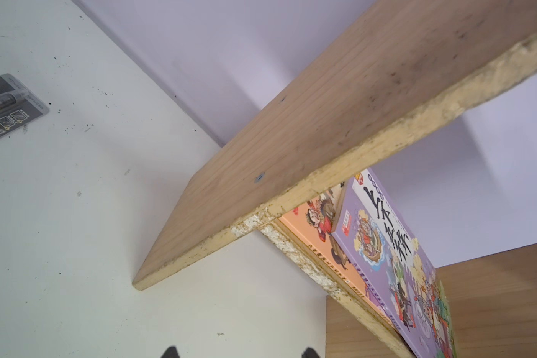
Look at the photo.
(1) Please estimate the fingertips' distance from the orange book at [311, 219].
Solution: about 12.5 cm
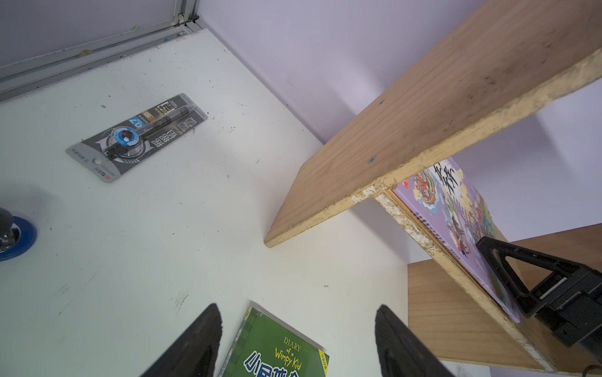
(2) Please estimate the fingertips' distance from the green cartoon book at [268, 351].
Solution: about 23.5 cm
